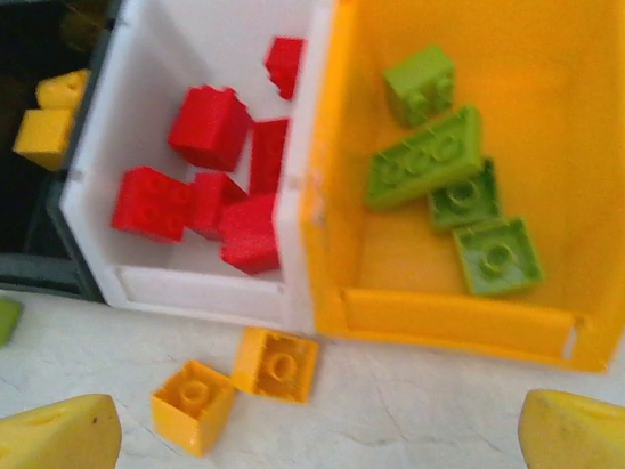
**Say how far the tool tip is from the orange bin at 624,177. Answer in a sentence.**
From the end effector fingertips to the orange bin at 624,177 it is 13.2 centimetres.

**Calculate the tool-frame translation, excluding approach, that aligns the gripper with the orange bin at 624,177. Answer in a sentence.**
The gripper should go 10.4 centimetres to the right and 2.7 centimetres up.

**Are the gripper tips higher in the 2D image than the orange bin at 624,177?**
No.

